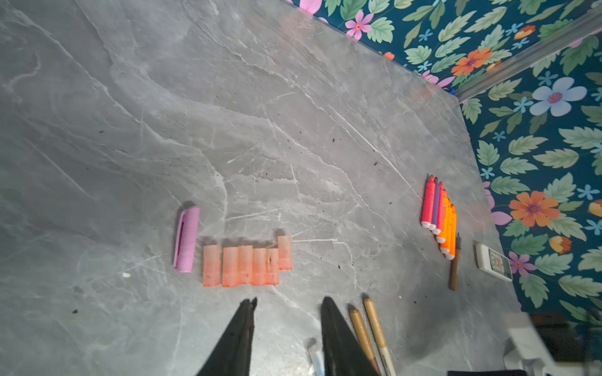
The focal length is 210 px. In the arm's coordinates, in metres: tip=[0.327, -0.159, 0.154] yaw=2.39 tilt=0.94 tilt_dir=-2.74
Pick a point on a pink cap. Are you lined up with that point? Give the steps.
Pink cap: pixel (186, 239)
Where the gripper would land if lowered vertically: (222, 290)
Error right in the image ≈ -0.040 m
Error up in the image ≈ 0.043 m
Image right, in the arm's axes = (cos(yaw), sin(yaw)) = (cos(2.39), sin(2.39)) = (-0.731, 0.683)
Image up, in the arm's axes = (-sin(yaw), cos(yaw)) = (-0.683, -0.731)
Move = error right × image right + error up × image up = -0.040 × (-0.731, 0.683) + 0.043 × (-0.683, -0.731) = (0.000, -0.059) m
Target = tip + move = (0.327, -0.159) + (0.000, -0.059) = (0.327, -0.218) m
Length of the move = √(0.000² + (-0.059)²) = 0.059 m
Lined up (within 0.02 m)? 0.059 ≥ 0.02, so no
